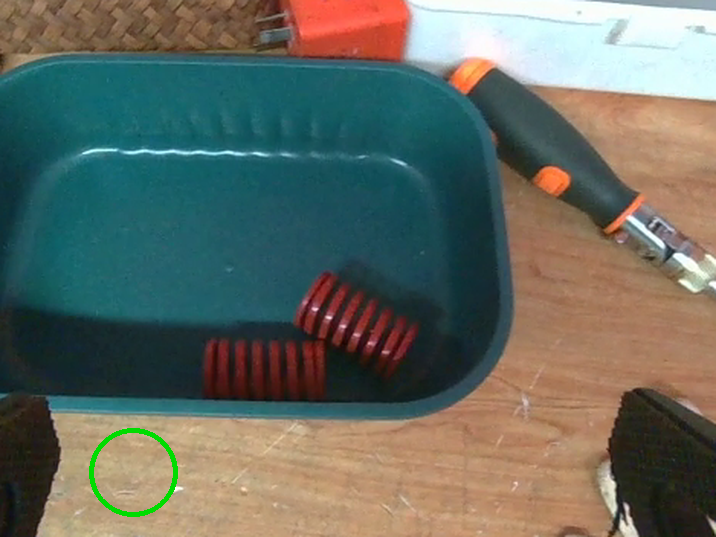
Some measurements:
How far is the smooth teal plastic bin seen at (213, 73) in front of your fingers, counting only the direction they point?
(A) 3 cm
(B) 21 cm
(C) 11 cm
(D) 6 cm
B

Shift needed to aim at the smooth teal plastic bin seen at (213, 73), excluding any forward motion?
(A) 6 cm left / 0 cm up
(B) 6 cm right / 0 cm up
A

